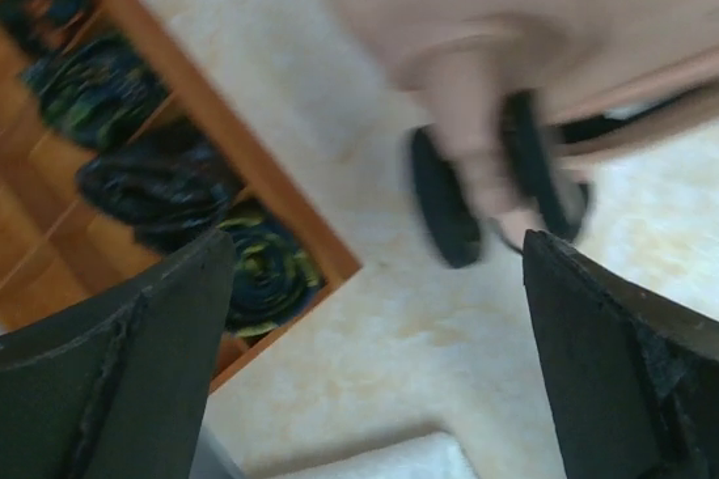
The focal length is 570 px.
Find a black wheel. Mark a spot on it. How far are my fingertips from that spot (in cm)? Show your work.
Where the fingertips would meet: at (376, 243), depth ≈ 14.9 cm
Black wheel: at (449, 219), depth ≈ 19.1 cm
Forward = object depth - fingertip depth = 19.1 - 14.9 = 4.2 cm
Right of the fingertips ≈ 2.5 cm
Down from the fingertips ≈ -0.3 cm
Straight-line distance = sqrt(forward^2 + right^2 + down^2) = sqrt(4.2^2 + 2.5^2 + (-0.3)^2) = 4.9 cm
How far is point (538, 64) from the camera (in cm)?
18.8
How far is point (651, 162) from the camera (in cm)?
34.9
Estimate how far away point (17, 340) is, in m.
0.08
